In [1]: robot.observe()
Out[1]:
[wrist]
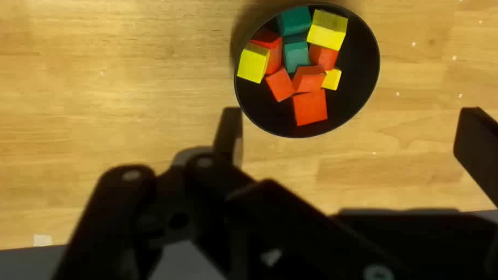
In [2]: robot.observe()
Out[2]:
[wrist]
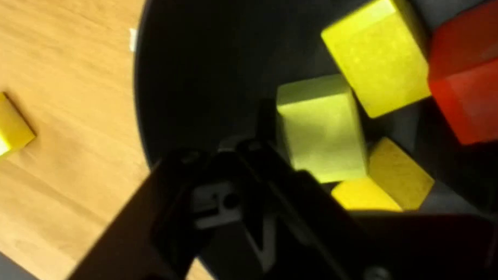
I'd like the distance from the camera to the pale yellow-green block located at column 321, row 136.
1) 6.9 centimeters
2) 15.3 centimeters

2) 15.3 centimeters

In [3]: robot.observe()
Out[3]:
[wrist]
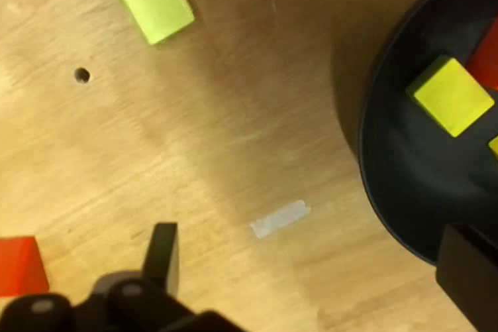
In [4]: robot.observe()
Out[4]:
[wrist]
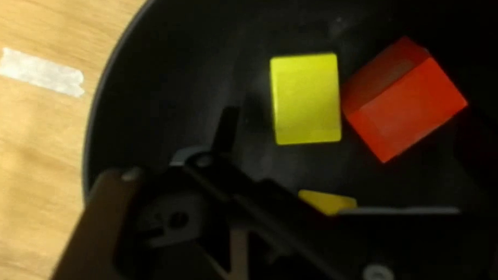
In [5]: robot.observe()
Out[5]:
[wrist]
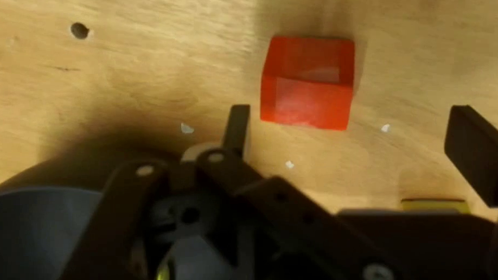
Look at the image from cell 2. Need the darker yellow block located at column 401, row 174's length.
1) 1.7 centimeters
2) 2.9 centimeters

2) 2.9 centimeters

